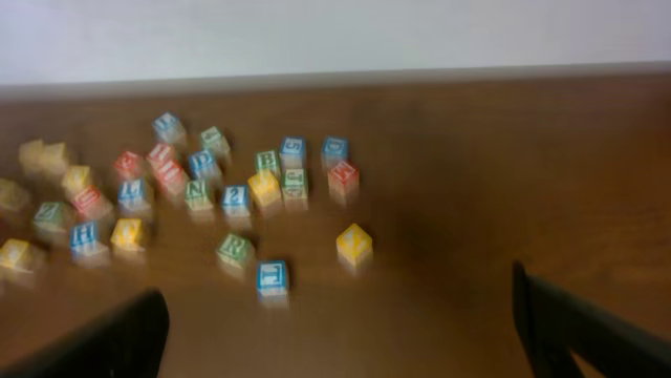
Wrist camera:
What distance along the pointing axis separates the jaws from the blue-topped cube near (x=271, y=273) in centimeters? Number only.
22.5
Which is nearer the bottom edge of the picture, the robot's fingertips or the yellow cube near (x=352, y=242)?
the robot's fingertips
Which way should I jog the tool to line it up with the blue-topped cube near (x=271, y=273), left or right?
left
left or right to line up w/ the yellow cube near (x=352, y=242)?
right
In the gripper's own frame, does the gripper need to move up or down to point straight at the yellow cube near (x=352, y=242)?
down
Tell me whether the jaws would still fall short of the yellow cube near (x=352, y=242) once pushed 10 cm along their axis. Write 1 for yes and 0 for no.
1
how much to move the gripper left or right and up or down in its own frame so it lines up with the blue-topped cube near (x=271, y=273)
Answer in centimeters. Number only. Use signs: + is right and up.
[-6.8, -16.7]
